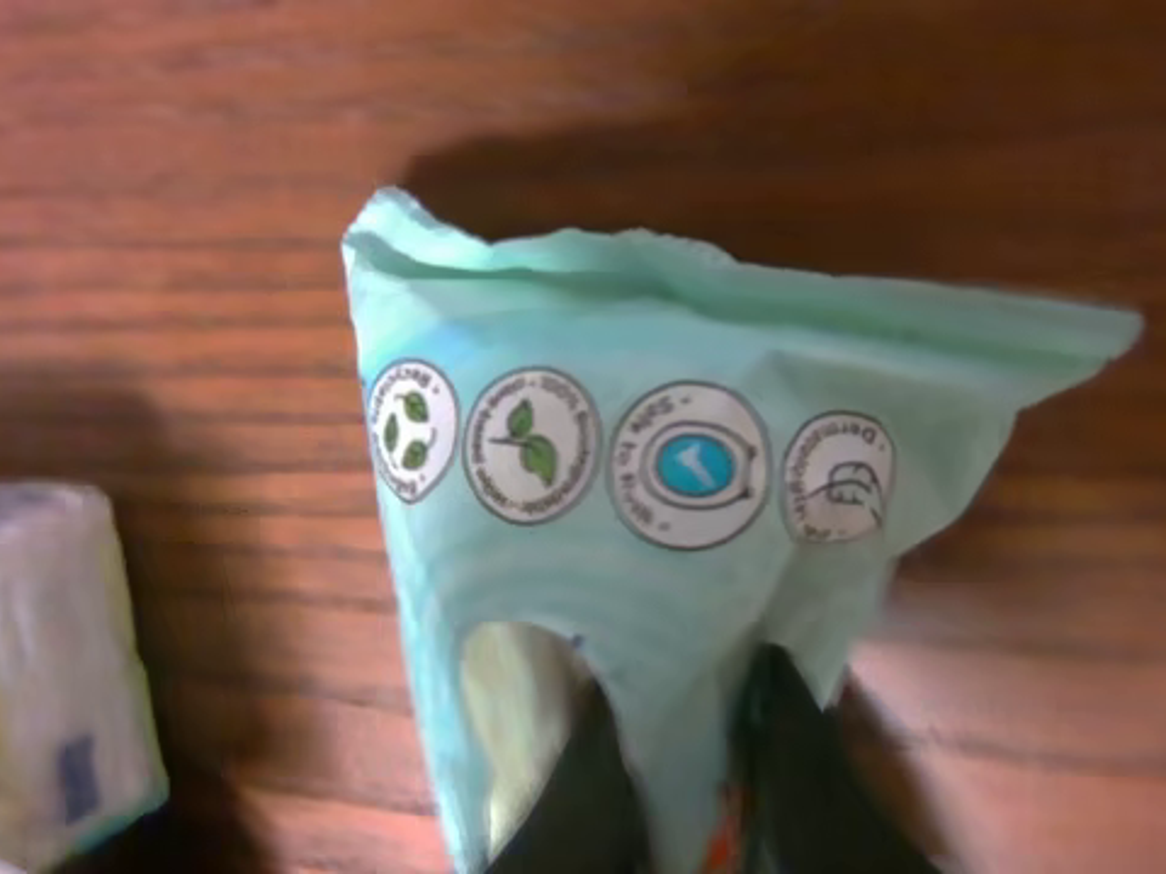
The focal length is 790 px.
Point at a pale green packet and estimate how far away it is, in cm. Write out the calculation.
Location: (683, 428)
Edges: (651, 825), (745, 265)
Apparent span = sqrt((745 - 651)^2 + (825 - 265)^2) = 568 px
Actual span ≈ 6.1 cm
Distance = focal length * actual span / apparent span = 790 * 6.1 / 568 = 8.5 cm
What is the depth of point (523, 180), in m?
0.100
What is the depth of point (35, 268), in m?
0.112
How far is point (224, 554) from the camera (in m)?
0.118
